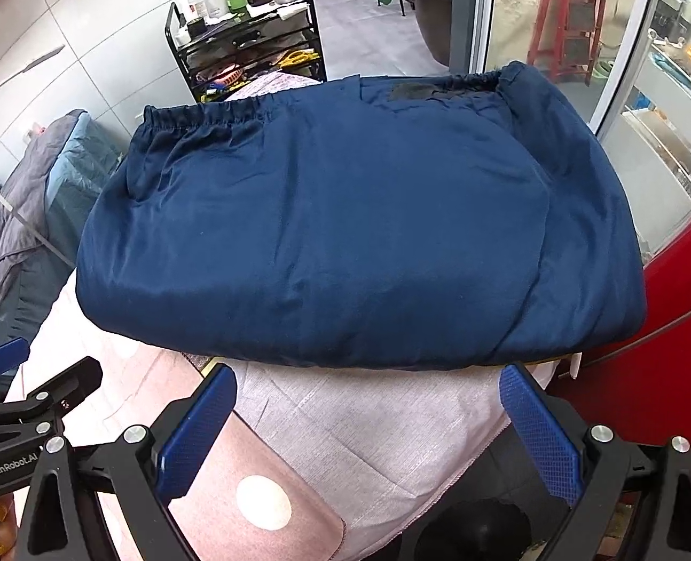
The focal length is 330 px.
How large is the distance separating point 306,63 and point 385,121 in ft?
2.48

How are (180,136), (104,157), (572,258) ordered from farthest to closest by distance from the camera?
(104,157) → (180,136) → (572,258)

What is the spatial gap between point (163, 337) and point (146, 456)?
22.2cm

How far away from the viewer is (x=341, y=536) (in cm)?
28.4

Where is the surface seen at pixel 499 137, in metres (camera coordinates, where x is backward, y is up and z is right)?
(-0.265, 0.136, 0.145)

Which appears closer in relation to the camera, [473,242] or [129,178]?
[473,242]

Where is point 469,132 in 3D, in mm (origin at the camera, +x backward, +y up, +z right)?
(-269, 139, 115)

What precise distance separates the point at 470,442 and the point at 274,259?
29.2cm

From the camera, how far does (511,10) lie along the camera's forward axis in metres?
1.16

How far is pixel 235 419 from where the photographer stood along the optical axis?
34.9 cm

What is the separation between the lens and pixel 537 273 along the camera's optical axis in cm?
21.3

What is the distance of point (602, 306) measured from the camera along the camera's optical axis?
199 millimetres

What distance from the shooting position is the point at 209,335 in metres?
0.24

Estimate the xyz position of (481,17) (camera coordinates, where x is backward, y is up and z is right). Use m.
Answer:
(-1.207, 1.409, 0.706)

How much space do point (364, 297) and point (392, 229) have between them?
52mm

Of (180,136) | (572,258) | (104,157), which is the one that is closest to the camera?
(572,258)

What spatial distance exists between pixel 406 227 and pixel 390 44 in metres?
2.91

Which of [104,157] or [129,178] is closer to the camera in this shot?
[129,178]

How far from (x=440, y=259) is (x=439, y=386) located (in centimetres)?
17.4

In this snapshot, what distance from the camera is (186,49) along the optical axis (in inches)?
23.73

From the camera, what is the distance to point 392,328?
0.711 ft

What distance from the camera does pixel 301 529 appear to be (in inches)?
11.04

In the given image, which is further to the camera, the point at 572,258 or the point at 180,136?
the point at 180,136
